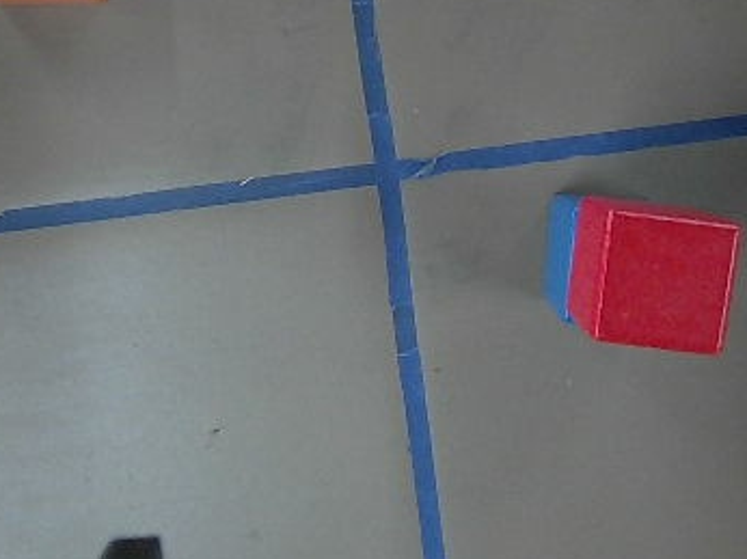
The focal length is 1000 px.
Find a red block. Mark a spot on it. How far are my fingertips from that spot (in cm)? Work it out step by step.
Where the fingertips would meet: pixel (462, 553), depth ~ 16.0 cm
Red block: pixel (650, 266), depth ~ 36.1 cm
Forward = object depth - fingertip depth = 36.1 - 16.0 = 20.1 cm
Right of the fingertips ~ 8.2 cm
Down from the fingertips ~ -3.1 cm
Total distance = sqrt(forward**2 + right**2 + down**2) = sqrt(20.1**2 + 8.2**2 + (-3.1)**2) = 21.9 cm
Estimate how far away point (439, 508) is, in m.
0.47
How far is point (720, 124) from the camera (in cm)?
45.1
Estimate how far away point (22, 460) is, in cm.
46.4
